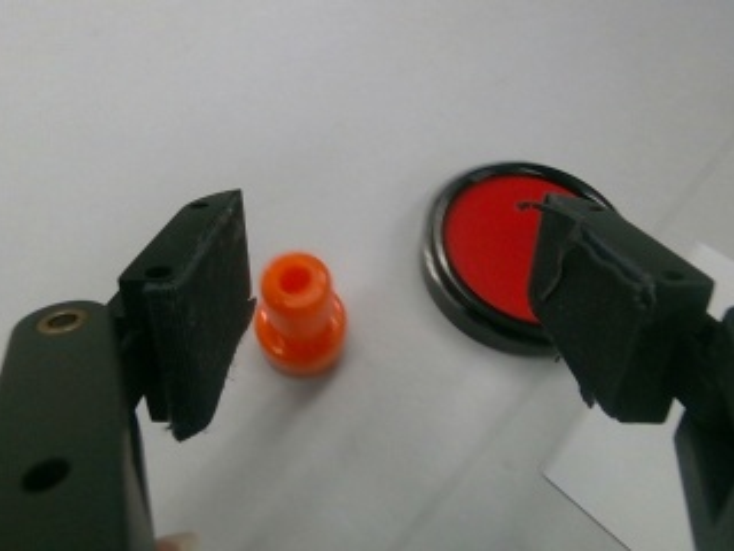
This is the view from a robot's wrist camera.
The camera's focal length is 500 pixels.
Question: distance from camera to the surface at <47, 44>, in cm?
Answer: Looks like 20.9 cm.

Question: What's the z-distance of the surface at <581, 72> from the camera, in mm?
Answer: It's 221 mm away.

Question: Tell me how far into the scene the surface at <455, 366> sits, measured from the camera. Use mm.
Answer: 150 mm or so.

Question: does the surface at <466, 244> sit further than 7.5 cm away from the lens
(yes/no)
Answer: Yes

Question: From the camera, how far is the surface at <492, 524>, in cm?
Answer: I'd estimate 12.9 cm.

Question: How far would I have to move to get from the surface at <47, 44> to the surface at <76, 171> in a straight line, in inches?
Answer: That's roughly 3.0 in.

